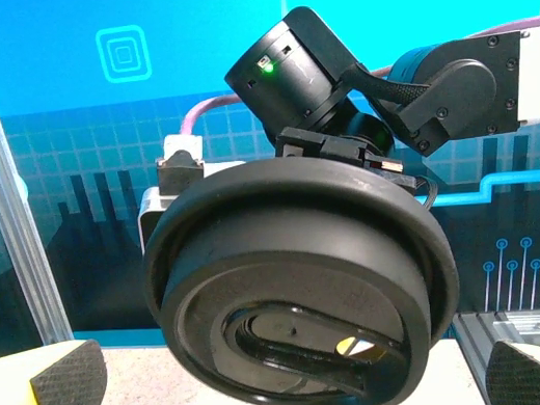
Seen from the camera, of point (x=170, y=152) and point (x=138, y=307) the further one is point (x=138, y=307).
Point (x=402, y=118) appears at a camera distance of 22.8 cm.
The picture puts point (x=131, y=296) at a depth of 75.4 cm.
Relative to the camera, point (x=514, y=327) is deeper than point (x=425, y=125) by 37.8 cm.
The distance separating point (x=294, y=140) and point (x=425, y=125) is roughly 9.2 cm.
Measured from the camera, point (x=294, y=140) is 18.6 cm away.
